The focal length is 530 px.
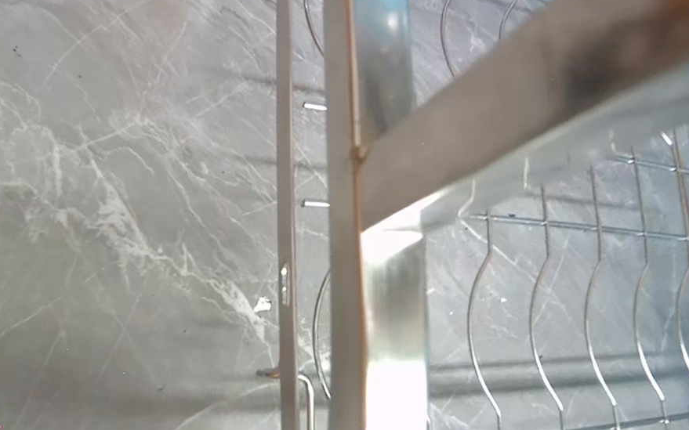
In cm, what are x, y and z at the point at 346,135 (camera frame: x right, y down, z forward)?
(0.0, -1.5, 10.6)

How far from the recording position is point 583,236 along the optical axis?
324 millimetres

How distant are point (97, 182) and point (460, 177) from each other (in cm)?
16.7

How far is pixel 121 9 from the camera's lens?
0.745 ft

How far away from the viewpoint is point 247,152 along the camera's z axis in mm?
238

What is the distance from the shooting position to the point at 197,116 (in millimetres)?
231

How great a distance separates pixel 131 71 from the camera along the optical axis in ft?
0.731

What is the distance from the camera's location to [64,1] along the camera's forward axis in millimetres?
217

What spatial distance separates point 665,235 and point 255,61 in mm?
289

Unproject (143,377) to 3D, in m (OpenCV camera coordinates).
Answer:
(-0.077, 0.059, 0.197)

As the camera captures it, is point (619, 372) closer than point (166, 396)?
No

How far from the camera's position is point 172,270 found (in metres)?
0.211

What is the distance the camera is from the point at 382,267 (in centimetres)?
9.9

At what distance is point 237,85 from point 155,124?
0.042 metres

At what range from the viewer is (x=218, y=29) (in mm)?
246

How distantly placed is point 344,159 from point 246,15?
175 mm

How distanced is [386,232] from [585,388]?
0.250 m

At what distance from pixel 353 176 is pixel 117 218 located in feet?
0.453

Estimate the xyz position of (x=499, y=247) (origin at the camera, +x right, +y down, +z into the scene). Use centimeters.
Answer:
(8.4, 1.7, 29.2)
